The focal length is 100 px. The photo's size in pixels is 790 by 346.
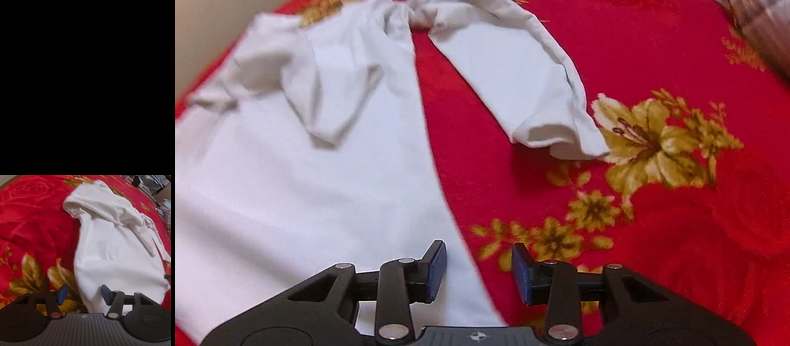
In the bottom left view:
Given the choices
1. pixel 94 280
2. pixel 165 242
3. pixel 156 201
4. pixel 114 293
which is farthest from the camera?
pixel 156 201

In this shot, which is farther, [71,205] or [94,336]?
[71,205]

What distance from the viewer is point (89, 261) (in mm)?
178

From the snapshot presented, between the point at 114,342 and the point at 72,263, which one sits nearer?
the point at 114,342

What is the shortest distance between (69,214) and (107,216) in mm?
102

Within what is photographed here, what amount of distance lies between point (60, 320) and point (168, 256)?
585mm

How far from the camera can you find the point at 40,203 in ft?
0.699

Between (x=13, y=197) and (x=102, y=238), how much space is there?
294 millimetres

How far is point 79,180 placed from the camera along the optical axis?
375 millimetres

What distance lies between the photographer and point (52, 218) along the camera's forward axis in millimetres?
209

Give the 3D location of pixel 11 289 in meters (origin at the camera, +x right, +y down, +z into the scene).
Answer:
(-0.126, 0.049, 0.126)

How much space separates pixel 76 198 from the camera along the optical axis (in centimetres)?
22.1

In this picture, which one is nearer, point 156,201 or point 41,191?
point 41,191

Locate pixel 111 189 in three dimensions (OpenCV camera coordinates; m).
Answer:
(0.163, -0.454, 0.487)

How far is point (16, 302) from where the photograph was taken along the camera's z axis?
0.216 feet

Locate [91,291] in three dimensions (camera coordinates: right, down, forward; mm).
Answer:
(10, 50, 154)

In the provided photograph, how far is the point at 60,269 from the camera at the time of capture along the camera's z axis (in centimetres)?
18.1

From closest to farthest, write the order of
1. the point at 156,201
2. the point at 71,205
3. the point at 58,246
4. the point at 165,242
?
the point at 58,246 → the point at 71,205 → the point at 165,242 → the point at 156,201

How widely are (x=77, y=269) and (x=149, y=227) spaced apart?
0.490m

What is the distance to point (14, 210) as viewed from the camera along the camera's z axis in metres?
0.173

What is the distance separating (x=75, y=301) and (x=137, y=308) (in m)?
0.128

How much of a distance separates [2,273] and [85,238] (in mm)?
179

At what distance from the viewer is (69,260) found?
19.4 cm
